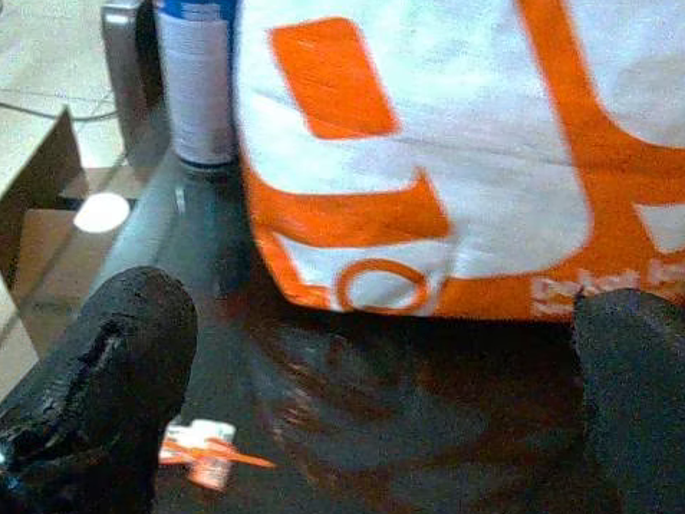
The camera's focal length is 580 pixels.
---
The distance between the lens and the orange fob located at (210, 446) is 302 mm.
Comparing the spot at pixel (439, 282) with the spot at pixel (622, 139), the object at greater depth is the spot at pixel (439, 282).
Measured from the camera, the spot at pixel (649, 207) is 289 mm away.
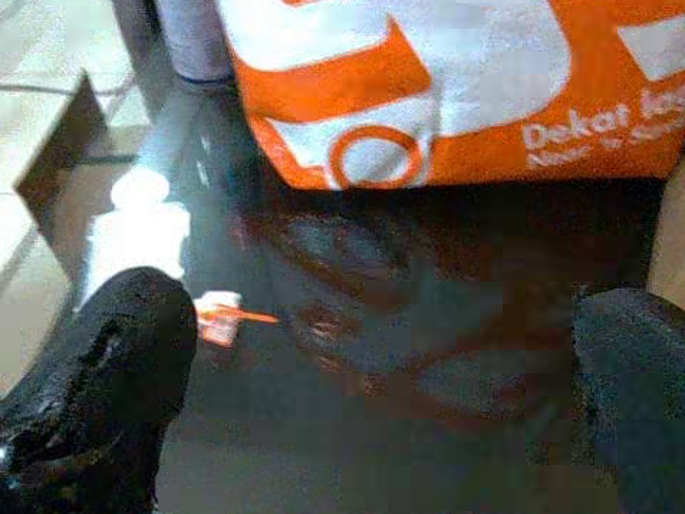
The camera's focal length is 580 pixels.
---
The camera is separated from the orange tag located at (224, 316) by 318 mm.
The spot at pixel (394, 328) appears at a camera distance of 319 mm.
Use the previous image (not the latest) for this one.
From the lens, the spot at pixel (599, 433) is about 93 mm away.
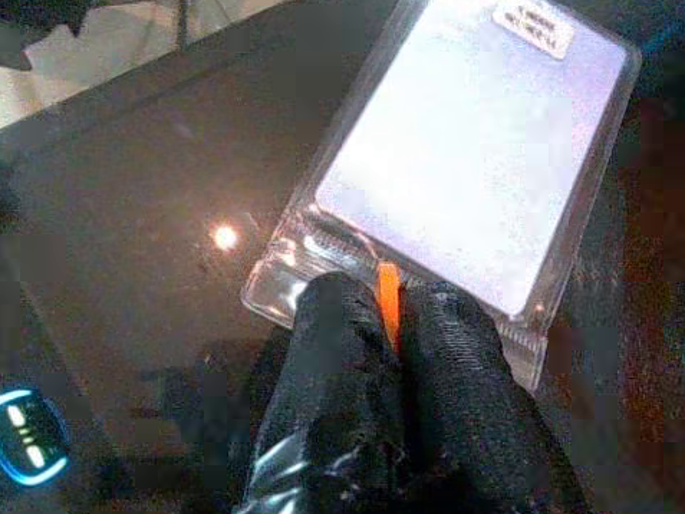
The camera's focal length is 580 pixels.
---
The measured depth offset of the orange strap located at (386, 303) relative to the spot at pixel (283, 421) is 28 mm.
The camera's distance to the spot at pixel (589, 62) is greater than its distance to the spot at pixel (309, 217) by 34 mm.
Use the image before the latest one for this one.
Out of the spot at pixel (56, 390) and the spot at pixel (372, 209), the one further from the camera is the spot at pixel (372, 209).
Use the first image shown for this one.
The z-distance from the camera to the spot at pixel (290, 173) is 319 mm.
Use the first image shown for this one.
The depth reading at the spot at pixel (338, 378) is 346 mm.
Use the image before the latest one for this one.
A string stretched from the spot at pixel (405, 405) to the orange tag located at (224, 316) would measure 109 mm.
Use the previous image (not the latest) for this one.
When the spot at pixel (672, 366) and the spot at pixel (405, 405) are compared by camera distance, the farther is the spot at pixel (405, 405).
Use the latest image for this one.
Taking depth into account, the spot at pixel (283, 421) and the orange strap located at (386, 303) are 32 mm apart.
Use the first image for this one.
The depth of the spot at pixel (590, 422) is 97 mm.
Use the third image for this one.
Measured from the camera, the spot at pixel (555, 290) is 141 mm away.
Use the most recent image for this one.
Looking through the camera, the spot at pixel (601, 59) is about 163 mm away.
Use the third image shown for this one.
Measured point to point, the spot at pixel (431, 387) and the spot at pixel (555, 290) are 84 mm apart.
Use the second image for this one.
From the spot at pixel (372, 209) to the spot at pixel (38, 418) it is 324 mm.
